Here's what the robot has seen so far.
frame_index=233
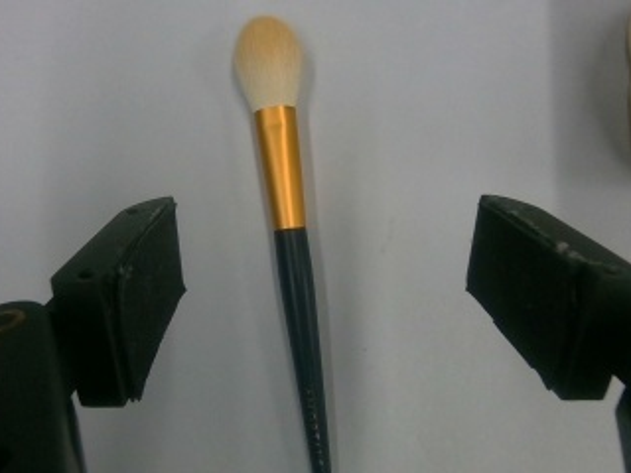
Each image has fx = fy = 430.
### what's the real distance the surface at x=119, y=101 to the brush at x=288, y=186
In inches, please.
approx. 3.0 inches

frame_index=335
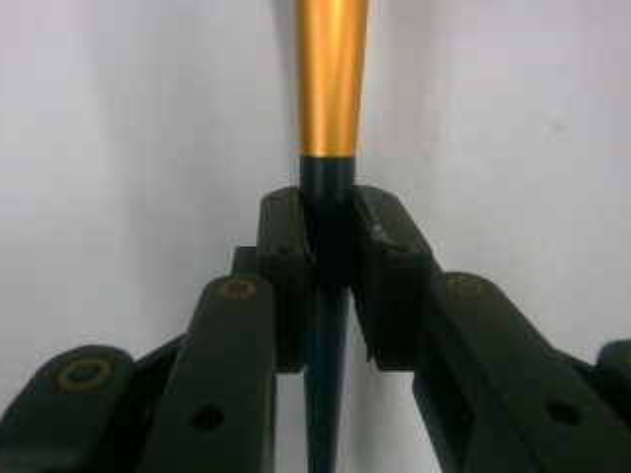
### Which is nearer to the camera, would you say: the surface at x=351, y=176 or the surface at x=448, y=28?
the surface at x=351, y=176

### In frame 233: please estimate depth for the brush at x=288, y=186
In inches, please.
approx. 6.2 inches

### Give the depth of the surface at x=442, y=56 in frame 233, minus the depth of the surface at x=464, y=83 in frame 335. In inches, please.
2.2 inches

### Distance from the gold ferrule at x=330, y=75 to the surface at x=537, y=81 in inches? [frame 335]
approx. 2.7 inches

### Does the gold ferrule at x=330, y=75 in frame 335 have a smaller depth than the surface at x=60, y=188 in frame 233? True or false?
true

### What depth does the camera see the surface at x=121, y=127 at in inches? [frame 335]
approx. 5.0 inches

